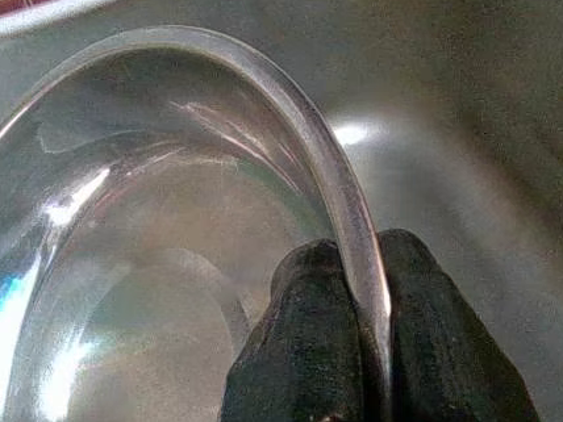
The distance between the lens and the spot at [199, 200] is 5.7 inches.
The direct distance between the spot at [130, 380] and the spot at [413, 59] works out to 8.7 inches.
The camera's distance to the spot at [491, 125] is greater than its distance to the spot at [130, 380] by 4.3 inches.
